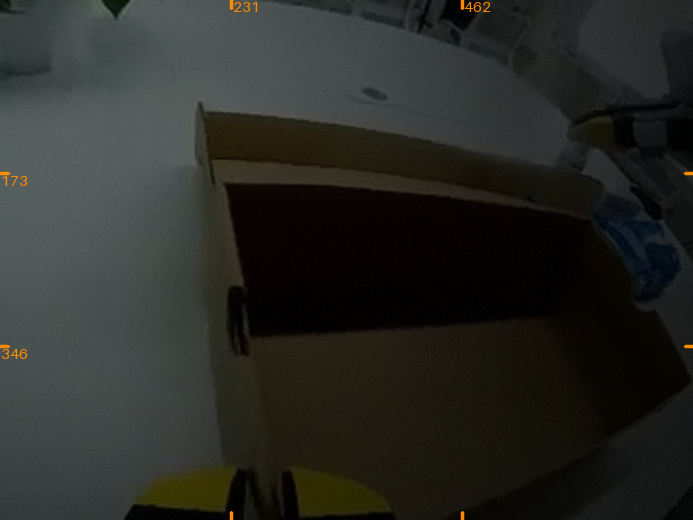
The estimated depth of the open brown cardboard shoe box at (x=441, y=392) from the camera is 9.5 inches.
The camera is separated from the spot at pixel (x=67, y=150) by 11.7 inches.
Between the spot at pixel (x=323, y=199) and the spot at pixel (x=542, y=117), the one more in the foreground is the spot at pixel (x=323, y=199).
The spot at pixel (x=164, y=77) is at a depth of 17.4 inches.
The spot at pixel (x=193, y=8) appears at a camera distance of 28.4 inches.
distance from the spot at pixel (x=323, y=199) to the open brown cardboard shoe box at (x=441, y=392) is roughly 5.4 inches
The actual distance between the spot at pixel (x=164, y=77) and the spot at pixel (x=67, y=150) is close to 7.6 inches.
